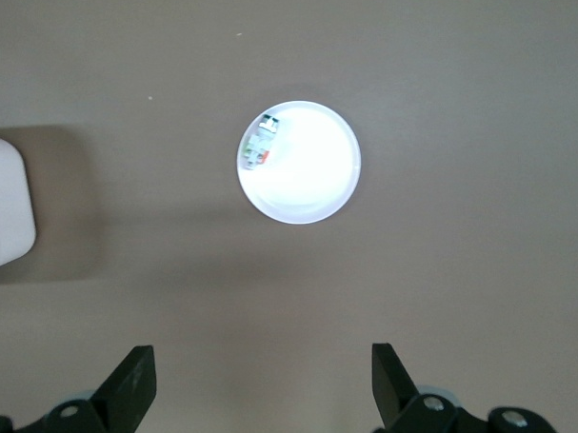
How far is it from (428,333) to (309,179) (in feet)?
1.046

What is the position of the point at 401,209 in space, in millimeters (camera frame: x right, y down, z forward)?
(174, -10, 573)

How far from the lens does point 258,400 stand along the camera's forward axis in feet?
2.090

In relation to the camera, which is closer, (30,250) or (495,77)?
(495,77)

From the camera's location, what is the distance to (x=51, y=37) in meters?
0.559

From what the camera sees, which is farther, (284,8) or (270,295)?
(270,295)

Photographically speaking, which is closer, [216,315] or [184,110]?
[184,110]

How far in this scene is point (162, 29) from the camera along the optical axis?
1.801 ft

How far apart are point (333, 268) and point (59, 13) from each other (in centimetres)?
57.6

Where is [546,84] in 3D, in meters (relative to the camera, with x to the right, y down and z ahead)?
(0.375, -0.193, 0.534)

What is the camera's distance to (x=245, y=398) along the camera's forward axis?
638 millimetres

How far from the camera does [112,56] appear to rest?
559mm

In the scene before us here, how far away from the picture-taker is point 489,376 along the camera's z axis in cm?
60.8

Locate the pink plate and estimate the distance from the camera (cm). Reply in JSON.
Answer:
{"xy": [305, 178], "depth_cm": 57.2}

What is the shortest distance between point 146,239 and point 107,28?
330 mm

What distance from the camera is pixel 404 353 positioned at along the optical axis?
61.0cm

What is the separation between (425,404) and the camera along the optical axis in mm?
103

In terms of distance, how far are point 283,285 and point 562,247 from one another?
0.441 meters
